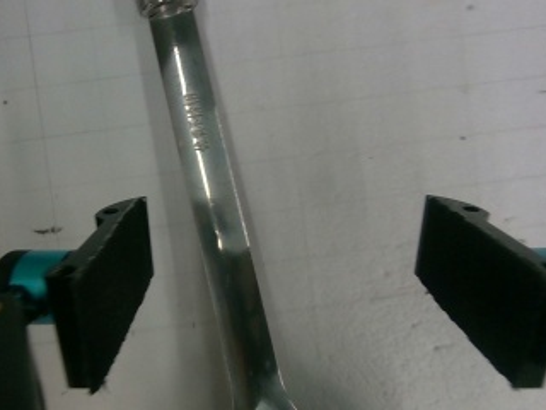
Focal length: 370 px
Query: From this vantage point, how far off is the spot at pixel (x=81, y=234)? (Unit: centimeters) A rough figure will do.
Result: 14 cm from the camera.
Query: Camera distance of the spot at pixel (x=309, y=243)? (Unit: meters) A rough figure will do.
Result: The camera is 0.15 m from the spot at pixel (x=309, y=243).
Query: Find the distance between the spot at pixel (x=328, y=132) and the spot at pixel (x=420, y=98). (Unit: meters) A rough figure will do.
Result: The distance is about 0.04 m.
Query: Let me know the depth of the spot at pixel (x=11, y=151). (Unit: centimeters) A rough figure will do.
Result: I'd estimate 13 cm.
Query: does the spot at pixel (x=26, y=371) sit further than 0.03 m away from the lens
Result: yes
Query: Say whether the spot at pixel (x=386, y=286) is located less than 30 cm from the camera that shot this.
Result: yes
